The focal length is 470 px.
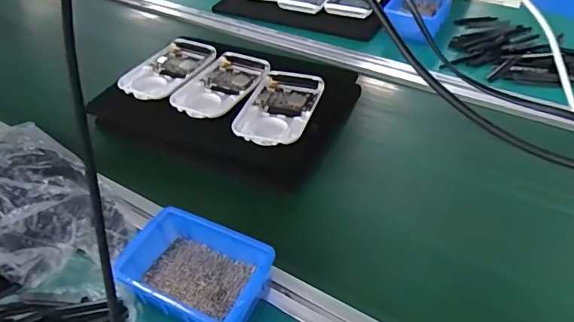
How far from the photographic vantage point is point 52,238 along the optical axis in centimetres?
52.2

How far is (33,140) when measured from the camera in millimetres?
657

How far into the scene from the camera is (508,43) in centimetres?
82.4

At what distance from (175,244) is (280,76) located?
310 millimetres

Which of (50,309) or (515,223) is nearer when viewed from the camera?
(50,309)

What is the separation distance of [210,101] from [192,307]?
0.31 m

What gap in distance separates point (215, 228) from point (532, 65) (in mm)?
565

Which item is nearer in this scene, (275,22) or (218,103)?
(218,103)

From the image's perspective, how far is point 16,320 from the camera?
0.49 metres

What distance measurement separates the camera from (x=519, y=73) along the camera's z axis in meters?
0.74

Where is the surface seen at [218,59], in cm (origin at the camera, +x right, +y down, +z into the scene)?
(-11.2, -16.6, 76.6)

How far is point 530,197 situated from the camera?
651mm

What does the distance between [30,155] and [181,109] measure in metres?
0.20

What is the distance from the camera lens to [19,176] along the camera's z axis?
1.886ft

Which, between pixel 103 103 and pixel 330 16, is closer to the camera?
pixel 103 103

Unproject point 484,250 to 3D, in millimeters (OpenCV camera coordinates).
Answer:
(275, 125, 655)

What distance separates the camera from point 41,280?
0.51m

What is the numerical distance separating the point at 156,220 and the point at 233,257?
0.09 m

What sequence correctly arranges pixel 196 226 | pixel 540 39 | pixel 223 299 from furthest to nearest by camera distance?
pixel 540 39 → pixel 196 226 → pixel 223 299

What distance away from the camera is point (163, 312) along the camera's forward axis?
0.48 m

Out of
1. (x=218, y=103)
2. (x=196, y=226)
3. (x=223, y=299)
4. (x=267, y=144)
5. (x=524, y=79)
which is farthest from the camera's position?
(x=524, y=79)

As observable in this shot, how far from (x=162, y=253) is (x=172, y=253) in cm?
1.2

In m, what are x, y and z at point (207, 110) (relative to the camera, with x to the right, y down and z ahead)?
(-0.109, -0.069, 0.649)
